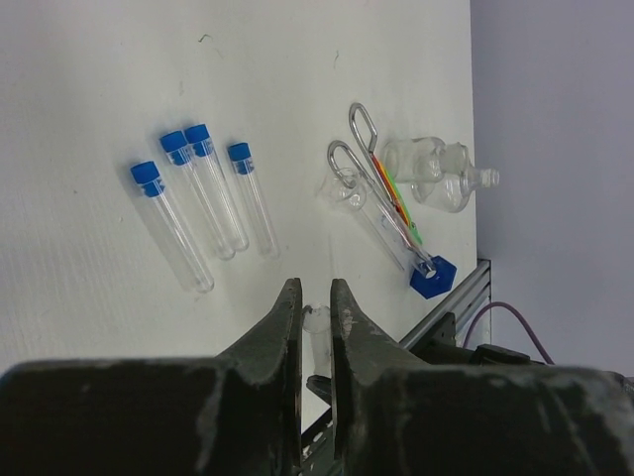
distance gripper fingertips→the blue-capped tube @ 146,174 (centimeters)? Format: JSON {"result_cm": 11}
